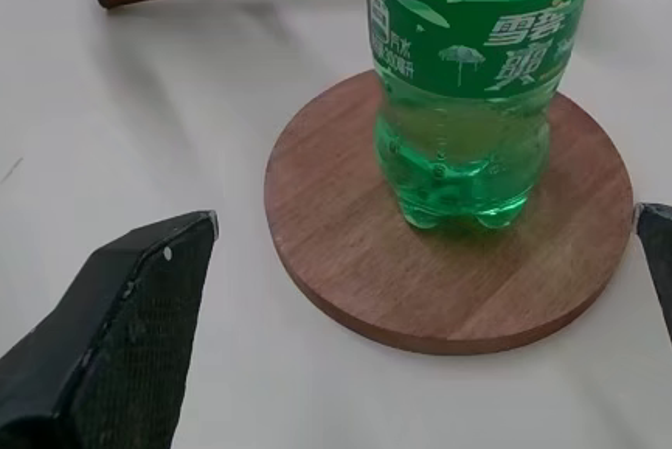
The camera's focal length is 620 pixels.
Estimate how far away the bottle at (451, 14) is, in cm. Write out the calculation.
Actual size: about 5.4 cm
Opposite edges: (368, 14), (579, 14)
Size in pixels = 579 - 368 = 211 px
Distance = focal length * actual size / size in pixels = 620 * 5.4 / 211 = 15.9 cm
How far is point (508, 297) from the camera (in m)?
0.204
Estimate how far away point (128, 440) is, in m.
0.068
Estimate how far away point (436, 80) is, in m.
0.163
